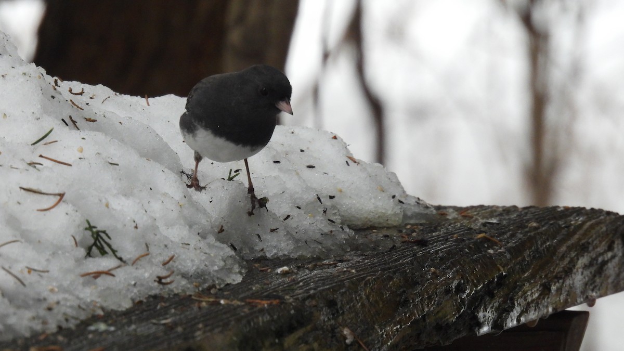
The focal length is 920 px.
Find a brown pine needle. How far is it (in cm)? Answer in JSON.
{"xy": [50, 193], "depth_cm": 51.6}
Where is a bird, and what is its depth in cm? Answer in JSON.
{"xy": [234, 117], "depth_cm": 61.3}
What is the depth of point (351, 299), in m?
0.508
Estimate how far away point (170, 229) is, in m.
0.547
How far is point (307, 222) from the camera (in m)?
0.617
